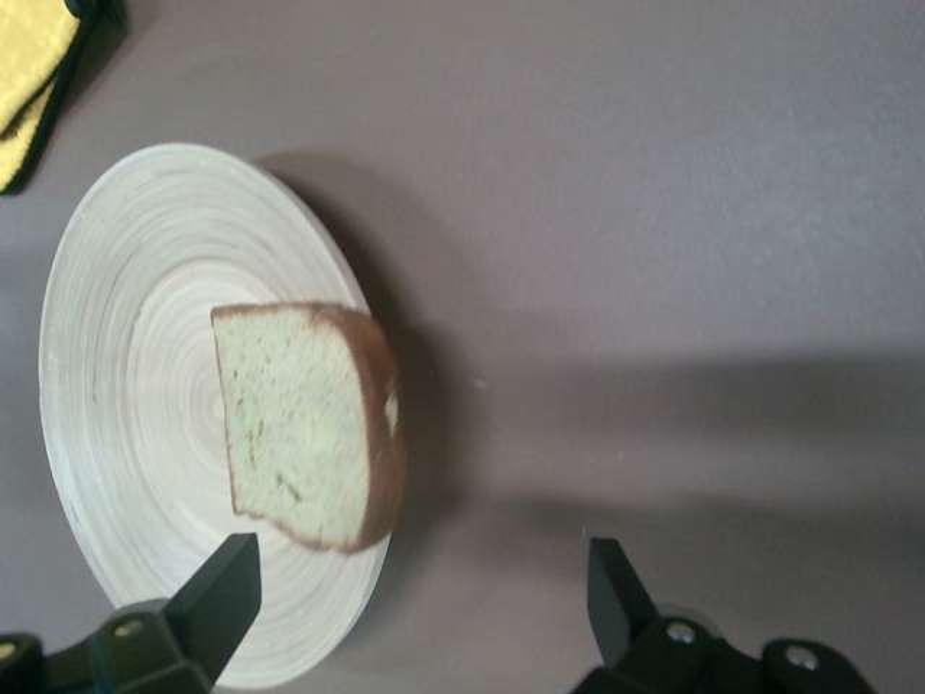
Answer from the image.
Relative to the gripper in the camera image, which side does the mitt occupy, left or right?
=> Left.
To centre the mitt in a zoomed-in view, which direction should the image itself be dragged, right or left?
=> Right.
